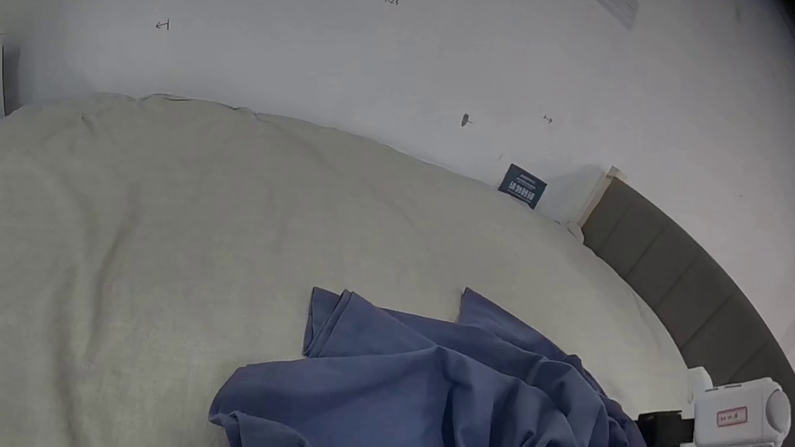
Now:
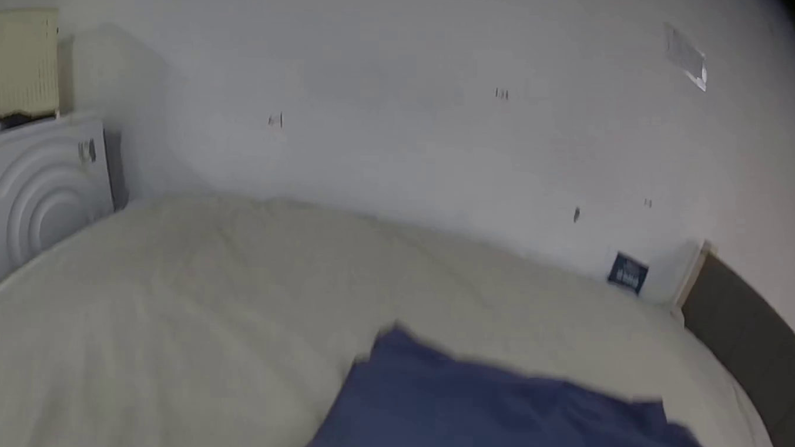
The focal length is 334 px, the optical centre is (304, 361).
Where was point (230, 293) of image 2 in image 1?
[66, 152]
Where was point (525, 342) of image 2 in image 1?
[362, 190]
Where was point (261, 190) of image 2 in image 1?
[144, 91]
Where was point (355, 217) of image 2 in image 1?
[225, 107]
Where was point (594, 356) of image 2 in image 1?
[452, 218]
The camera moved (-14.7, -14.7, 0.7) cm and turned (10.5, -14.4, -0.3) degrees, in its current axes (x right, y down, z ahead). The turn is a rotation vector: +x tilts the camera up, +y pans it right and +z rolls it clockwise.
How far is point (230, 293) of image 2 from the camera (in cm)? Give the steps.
In image 1: (66, 152)
Lens distortion: too large to triangulate
Estimated depth ≈ 49.8 cm
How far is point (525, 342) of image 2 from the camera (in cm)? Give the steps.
In image 1: (362, 190)
Lens distortion: too large to triangulate
Estimated depth ≈ 47.0 cm
